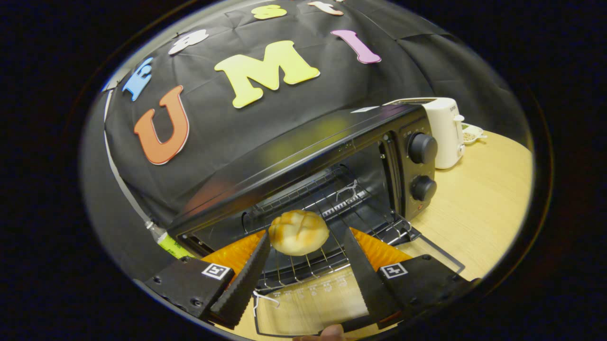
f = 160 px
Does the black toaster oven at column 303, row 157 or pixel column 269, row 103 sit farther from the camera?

pixel column 269, row 103

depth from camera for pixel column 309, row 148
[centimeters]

13.0 cm

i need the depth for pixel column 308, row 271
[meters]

0.179 m

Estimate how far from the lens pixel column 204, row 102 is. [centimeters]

39.4 cm

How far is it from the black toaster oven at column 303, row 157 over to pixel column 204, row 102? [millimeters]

541 mm

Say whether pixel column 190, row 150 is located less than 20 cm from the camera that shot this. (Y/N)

N

